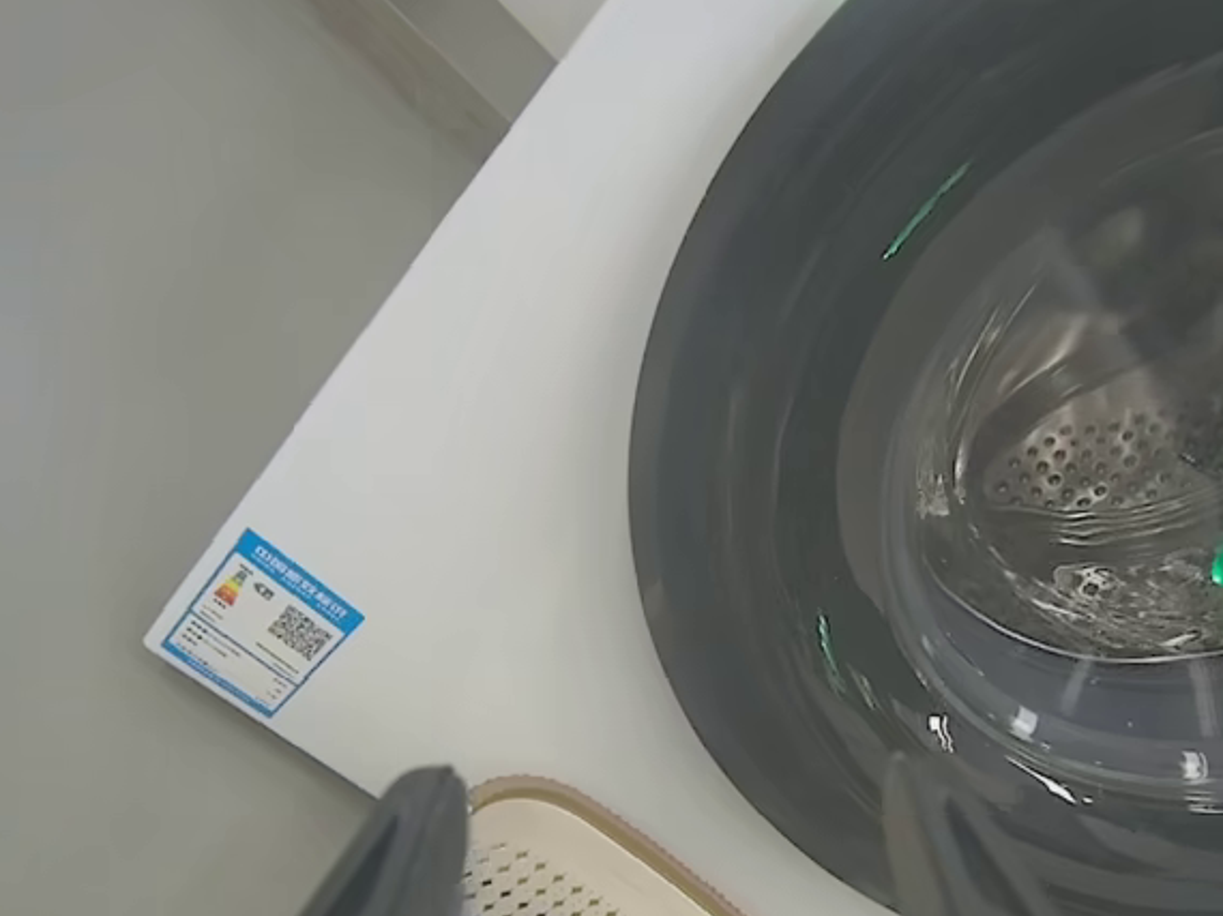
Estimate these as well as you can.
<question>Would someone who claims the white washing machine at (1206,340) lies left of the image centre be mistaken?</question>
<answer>yes</answer>
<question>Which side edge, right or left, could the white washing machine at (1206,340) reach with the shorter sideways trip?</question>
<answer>right</answer>
